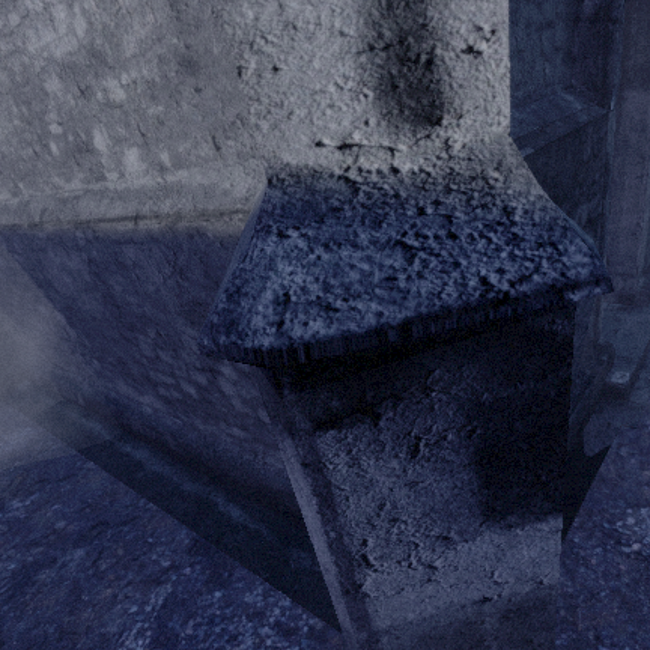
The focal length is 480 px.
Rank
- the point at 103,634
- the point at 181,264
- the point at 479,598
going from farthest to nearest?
the point at 103,634 > the point at 181,264 > the point at 479,598

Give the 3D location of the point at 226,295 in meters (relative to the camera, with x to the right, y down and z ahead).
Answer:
(-0.18, -0.05, 0.93)

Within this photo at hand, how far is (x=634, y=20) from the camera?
14.2ft

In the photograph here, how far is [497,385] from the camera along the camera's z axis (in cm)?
101

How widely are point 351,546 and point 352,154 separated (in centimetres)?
90

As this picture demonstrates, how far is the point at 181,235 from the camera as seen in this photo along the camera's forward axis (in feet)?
9.10

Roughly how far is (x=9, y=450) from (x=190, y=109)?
16.8 feet

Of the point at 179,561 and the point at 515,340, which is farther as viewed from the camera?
the point at 179,561

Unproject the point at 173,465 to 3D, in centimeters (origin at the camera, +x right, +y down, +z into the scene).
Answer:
(-144, 138, 464)

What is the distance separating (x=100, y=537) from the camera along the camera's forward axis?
4075 mm

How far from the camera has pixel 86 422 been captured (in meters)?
5.81

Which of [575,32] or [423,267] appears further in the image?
[575,32]

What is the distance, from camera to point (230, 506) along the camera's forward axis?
13.1ft

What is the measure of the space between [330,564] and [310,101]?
1057 mm

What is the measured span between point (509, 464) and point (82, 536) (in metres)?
4.23

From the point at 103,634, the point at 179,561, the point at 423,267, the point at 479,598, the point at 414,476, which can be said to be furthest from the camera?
the point at 179,561

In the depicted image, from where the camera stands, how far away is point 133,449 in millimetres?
5085

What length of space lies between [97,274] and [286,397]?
3372mm

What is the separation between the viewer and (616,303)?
5.32 meters

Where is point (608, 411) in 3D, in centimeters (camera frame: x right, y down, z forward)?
(249, 76, 400)

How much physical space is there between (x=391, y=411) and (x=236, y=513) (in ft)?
10.9

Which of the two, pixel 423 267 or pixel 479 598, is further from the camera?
pixel 479 598

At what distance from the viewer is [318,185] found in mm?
940
